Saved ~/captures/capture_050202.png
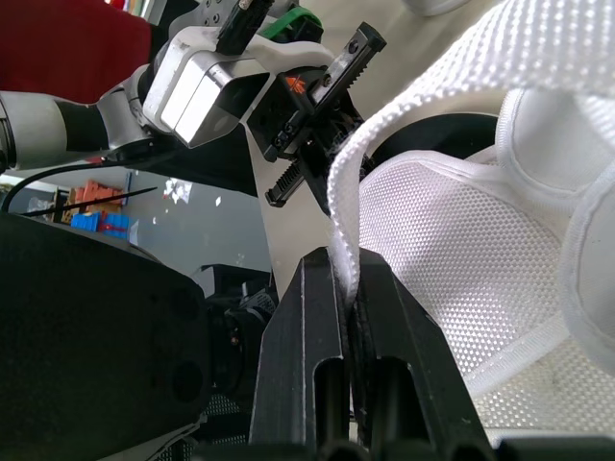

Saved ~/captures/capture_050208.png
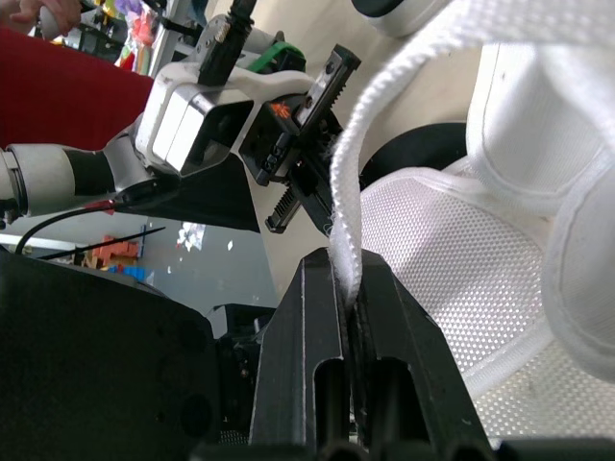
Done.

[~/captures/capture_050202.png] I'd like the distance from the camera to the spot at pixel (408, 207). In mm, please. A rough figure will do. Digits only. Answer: 165
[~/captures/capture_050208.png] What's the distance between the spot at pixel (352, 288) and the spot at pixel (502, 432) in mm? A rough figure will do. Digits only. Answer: 102
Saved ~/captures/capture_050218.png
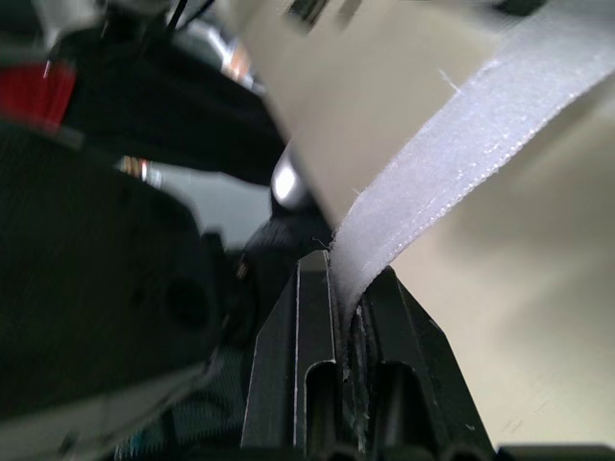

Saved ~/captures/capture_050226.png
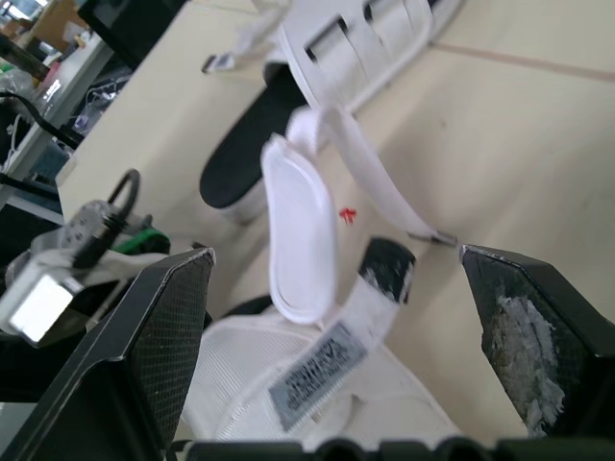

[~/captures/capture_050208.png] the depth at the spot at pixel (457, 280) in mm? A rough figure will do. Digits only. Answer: 151
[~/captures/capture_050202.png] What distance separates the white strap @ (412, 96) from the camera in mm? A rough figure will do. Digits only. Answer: 67
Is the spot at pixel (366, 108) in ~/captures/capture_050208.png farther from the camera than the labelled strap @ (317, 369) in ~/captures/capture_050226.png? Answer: No
